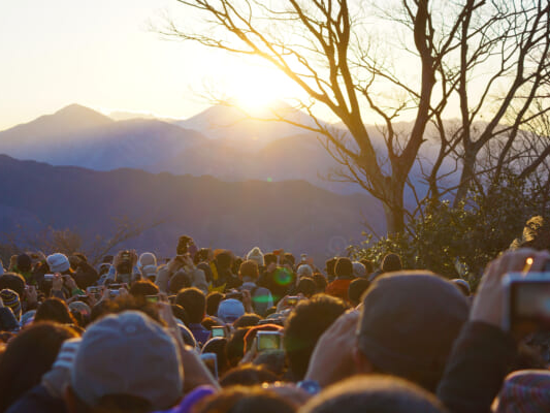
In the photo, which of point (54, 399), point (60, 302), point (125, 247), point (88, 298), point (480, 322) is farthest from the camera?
point (125, 247)

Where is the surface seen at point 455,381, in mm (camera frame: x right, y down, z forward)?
(463, 448, 1723)

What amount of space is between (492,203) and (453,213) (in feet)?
2.11

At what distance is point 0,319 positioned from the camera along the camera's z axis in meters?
5.43

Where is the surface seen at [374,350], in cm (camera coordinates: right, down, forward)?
(29, 42, 195)

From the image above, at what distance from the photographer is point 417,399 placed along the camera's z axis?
1.10m

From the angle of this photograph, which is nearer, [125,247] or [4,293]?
[4,293]

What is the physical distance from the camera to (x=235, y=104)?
44.6 ft

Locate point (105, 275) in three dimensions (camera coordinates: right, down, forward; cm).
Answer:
(-265, 108, 1045)

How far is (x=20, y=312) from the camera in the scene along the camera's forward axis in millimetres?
6818

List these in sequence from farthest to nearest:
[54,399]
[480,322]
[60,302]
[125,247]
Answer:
[125,247], [60,302], [54,399], [480,322]

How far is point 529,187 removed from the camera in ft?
35.4

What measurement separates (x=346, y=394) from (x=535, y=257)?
835 millimetres

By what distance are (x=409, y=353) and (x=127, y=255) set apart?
7615 millimetres

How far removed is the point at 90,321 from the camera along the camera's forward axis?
17.9ft

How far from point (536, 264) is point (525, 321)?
31cm

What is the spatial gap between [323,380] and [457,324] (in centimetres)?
60

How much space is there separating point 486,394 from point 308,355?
4.41 feet

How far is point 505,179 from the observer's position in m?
11.0

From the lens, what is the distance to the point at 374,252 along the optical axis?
1304cm

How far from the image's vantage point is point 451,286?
209cm

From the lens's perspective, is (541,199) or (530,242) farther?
(541,199)

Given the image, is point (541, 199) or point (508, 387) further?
point (541, 199)
